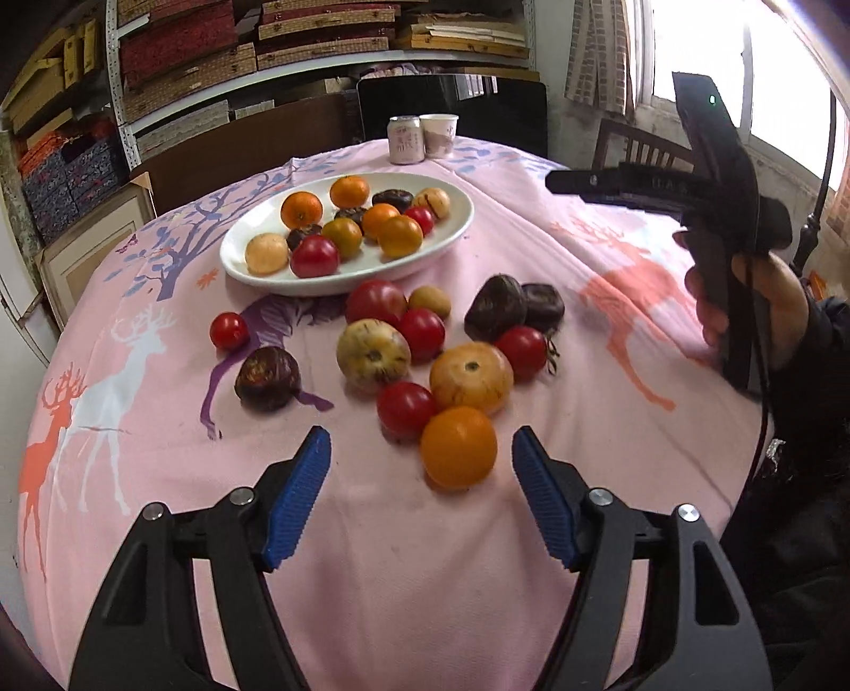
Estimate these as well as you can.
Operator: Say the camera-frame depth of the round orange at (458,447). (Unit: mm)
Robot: 133
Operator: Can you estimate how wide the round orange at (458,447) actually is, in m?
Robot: 0.03
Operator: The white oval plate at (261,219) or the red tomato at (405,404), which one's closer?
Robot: red tomato
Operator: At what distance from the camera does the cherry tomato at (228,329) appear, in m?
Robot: 0.21
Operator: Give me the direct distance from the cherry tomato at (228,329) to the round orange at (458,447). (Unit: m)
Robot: 0.18
